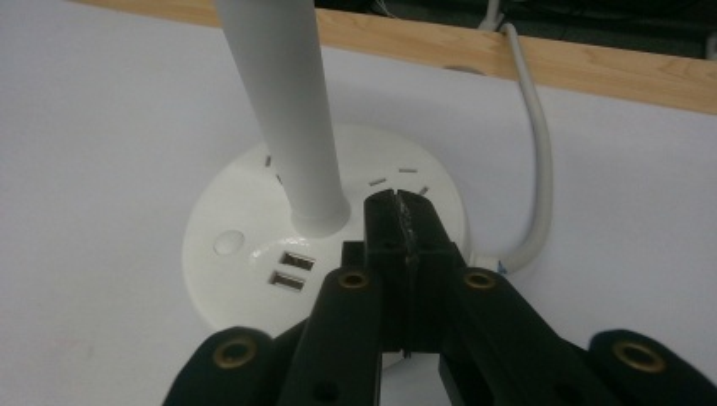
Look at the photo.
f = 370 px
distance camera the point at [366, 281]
The depth is 72 mm.
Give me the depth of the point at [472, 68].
About 291 mm from the camera.
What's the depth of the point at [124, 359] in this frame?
I'd estimate 151 mm.
